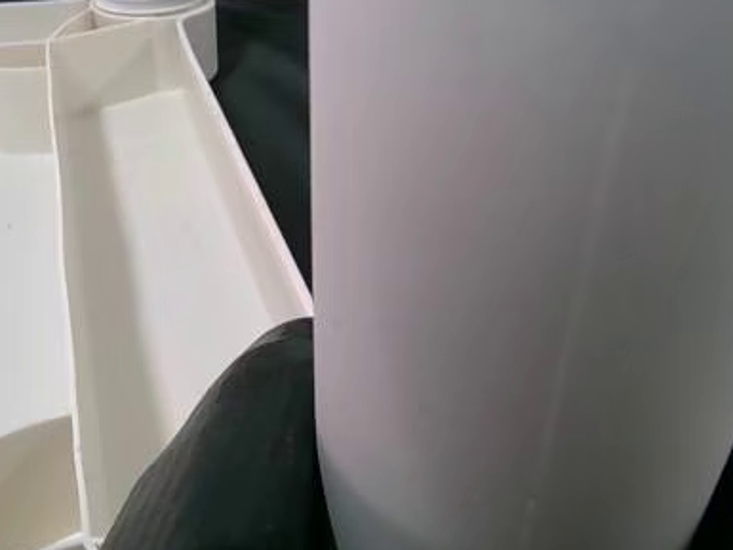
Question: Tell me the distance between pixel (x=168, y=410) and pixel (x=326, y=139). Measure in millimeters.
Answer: 128

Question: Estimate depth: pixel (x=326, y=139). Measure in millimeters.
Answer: 53

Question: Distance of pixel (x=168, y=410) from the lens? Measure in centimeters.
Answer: 16.8

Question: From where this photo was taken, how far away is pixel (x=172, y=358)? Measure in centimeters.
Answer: 18.2

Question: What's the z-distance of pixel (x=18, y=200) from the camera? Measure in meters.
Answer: 0.251

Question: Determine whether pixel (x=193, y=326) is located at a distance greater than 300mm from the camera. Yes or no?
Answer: no

